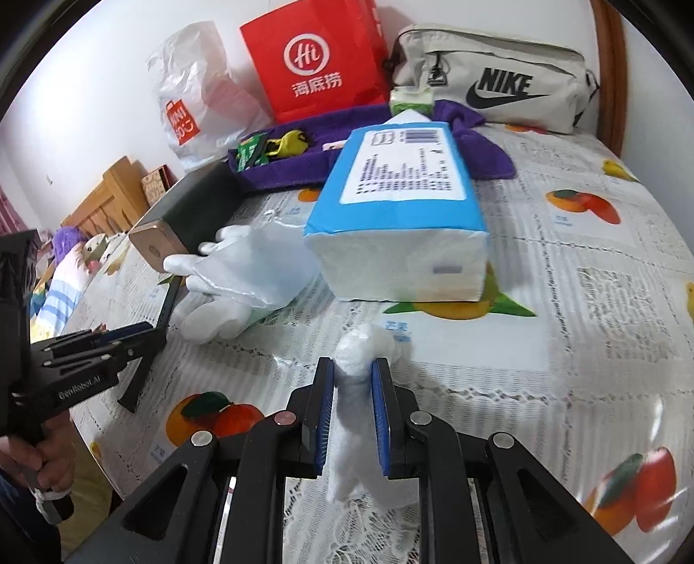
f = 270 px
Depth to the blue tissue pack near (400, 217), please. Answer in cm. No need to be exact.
Approximately 12 cm
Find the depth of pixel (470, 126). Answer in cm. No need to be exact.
Approximately 33 cm
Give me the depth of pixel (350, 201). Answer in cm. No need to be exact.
Approximately 14 cm
